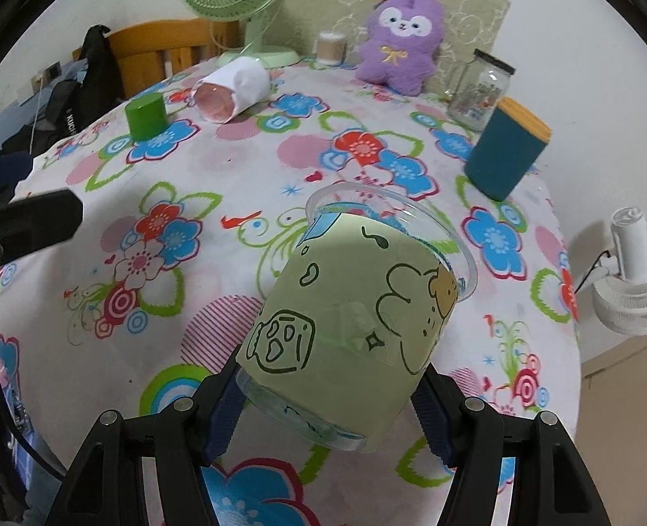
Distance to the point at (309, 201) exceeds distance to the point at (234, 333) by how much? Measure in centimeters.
Roughly 6.4 centimetres.
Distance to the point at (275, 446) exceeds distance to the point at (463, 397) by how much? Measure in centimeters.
Roughly 4.1 centimetres.
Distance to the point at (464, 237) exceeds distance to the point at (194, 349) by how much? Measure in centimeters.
Roughly 7.9 centimetres.
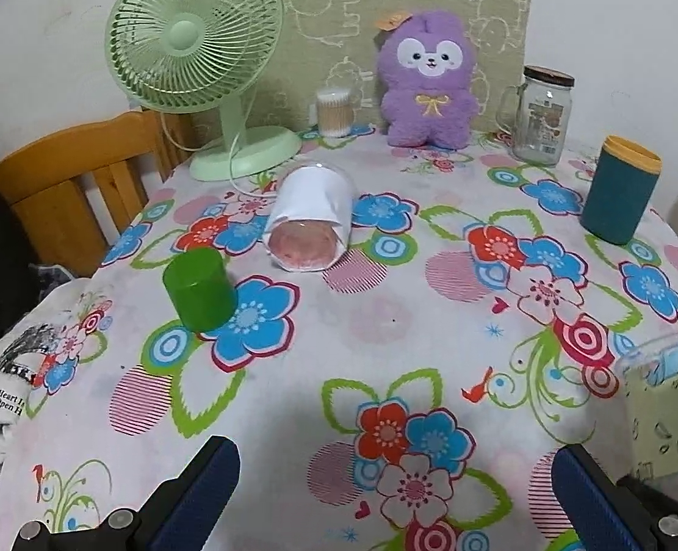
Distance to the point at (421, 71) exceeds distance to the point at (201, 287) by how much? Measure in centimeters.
Roughly 20.3 centimetres.
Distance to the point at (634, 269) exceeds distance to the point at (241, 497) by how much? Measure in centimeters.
Roughly 11.4 centimetres.
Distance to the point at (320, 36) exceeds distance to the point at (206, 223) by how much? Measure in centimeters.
Roughly 10.7 centimetres.
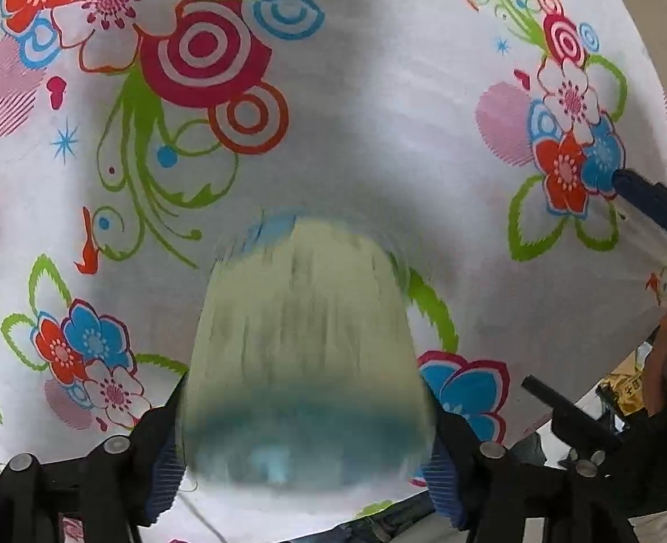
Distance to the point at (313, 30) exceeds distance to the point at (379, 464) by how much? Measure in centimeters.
Roughly 4.0 centimetres.
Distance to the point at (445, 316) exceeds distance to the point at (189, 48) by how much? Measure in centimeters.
Roughly 4.0 centimetres.
